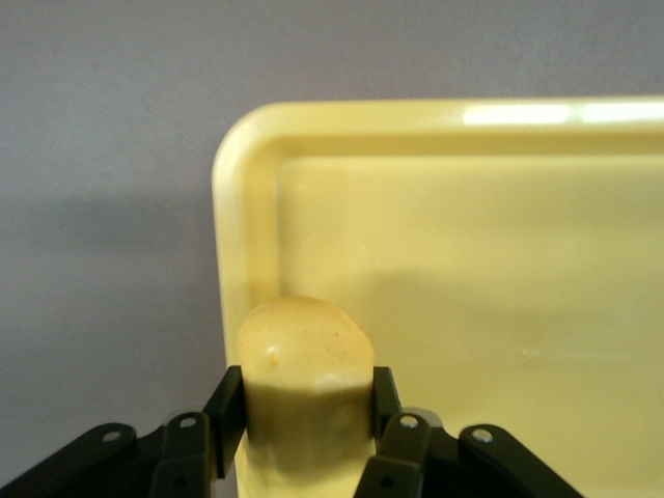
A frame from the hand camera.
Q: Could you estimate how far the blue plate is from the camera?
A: I'd need a view that shows the blue plate, and this one doesn't.
Q: Depth estimate for the potato, please.
A: approximately 0.128 m
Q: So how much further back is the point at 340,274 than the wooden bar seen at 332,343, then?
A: No wooden bar in view, so I can't say.
